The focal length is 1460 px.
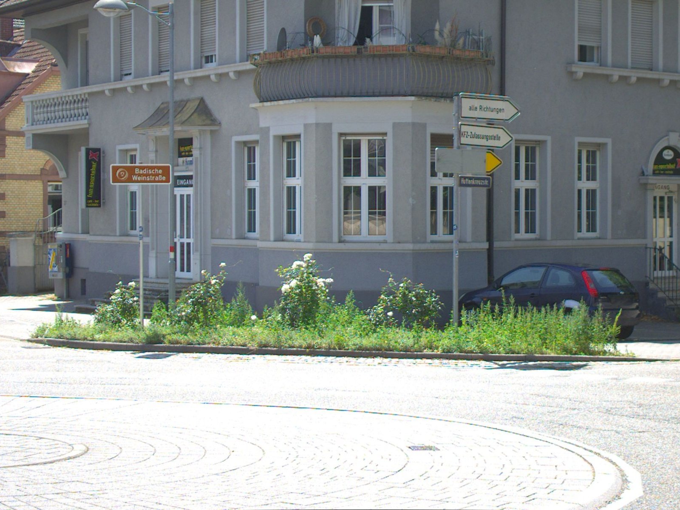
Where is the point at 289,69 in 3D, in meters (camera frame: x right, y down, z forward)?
(-1.07, -3.87, 30.70)

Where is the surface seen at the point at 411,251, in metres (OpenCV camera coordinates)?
(1.44, -0.07, 29.41)

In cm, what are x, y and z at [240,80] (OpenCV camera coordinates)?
(-228, -400, 3361)

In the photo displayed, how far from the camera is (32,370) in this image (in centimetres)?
1879

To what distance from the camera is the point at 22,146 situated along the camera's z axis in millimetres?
48504

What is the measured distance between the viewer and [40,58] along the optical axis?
1997 inches

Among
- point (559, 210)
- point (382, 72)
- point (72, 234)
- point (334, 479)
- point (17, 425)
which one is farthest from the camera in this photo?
point (72, 234)

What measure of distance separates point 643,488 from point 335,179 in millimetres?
20620

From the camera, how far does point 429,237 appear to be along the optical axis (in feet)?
96.7

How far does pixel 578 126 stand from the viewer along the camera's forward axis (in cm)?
3293

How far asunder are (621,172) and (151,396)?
20278mm

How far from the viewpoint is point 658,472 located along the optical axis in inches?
399

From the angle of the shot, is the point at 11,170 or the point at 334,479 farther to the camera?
the point at 11,170

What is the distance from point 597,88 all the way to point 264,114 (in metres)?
7.62

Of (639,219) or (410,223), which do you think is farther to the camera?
(639,219)

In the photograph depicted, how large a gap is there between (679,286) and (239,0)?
40.8 ft

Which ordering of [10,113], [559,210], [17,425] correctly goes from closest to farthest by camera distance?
[17,425], [559,210], [10,113]

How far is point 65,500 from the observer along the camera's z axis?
827cm

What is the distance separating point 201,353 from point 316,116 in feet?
30.8

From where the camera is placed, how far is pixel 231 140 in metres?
34.0

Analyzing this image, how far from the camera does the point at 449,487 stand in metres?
9.13

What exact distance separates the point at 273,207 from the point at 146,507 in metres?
25.1

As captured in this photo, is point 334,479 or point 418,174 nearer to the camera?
point 334,479
